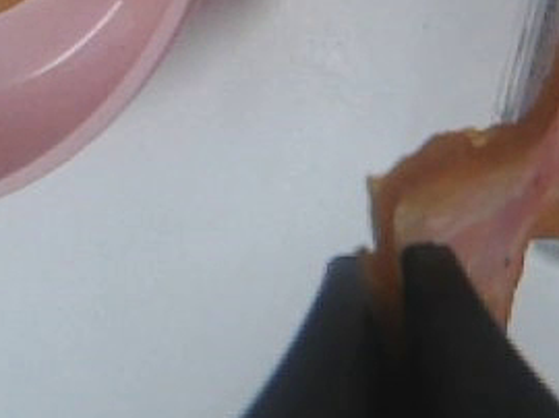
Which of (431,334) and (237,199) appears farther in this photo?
(237,199)

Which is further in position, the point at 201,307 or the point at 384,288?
the point at 201,307

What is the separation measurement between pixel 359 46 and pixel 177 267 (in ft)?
0.233

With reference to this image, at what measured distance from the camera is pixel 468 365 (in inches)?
3.62

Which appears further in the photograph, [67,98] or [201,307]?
[201,307]

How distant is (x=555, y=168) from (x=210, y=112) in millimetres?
73

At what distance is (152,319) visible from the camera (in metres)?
0.246

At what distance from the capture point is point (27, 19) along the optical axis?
208 millimetres

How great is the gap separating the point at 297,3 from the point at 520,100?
46 millimetres

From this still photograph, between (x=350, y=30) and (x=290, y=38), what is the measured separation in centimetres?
1.3

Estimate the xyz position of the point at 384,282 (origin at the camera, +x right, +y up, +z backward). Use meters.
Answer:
(0.011, -0.008, -0.109)

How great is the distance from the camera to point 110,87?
7.11 inches

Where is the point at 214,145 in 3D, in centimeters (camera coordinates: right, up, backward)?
(-1.4, 1.3, -21.7)

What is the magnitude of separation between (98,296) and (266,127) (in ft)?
0.213

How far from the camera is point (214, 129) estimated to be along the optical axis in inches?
8.46

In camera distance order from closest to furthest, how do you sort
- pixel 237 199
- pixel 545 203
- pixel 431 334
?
pixel 431 334 < pixel 545 203 < pixel 237 199

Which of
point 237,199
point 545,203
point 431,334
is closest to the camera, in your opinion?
point 431,334

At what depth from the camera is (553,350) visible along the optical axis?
0.212 m

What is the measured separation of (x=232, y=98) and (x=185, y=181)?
2.4cm

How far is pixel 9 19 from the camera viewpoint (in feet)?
0.690

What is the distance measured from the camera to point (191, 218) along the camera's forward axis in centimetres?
22.8

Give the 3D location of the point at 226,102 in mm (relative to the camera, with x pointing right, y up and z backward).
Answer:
(-11, 22, -211)

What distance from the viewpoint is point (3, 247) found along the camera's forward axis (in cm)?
25.1
